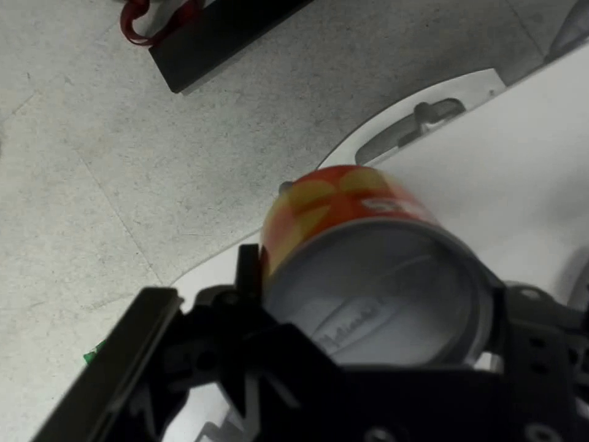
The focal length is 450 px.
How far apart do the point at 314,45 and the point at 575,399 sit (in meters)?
0.60

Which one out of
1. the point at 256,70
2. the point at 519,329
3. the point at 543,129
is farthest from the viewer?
the point at 256,70

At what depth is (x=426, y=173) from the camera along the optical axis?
179mm

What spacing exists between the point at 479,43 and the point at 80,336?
73.8 cm

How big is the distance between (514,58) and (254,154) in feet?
1.17

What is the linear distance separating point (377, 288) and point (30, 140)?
29.27 inches

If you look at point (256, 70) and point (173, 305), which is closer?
point (173, 305)

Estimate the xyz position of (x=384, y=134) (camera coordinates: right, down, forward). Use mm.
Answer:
(61, -59, 309)

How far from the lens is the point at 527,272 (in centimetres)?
17.5

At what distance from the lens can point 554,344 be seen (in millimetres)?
97

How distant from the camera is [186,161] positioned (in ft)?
2.20

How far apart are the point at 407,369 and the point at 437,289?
0.05 m

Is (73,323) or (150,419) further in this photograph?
(73,323)

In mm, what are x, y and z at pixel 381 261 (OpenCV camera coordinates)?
(26, 12, 135)

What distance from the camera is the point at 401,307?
13.9cm

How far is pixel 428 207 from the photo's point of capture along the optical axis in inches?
7.11

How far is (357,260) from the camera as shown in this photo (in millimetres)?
134

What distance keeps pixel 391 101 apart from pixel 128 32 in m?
0.38

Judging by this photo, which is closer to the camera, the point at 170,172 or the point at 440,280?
the point at 440,280

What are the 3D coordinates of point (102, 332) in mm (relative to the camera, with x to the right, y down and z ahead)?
(-316, 184, 727)

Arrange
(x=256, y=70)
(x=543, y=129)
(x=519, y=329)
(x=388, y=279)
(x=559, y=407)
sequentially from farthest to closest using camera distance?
(x=256, y=70) > (x=543, y=129) > (x=388, y=279) > (x=519, y=329) > (x=559, y=407)

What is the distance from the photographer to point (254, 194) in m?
0.66

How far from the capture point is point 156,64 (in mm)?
661
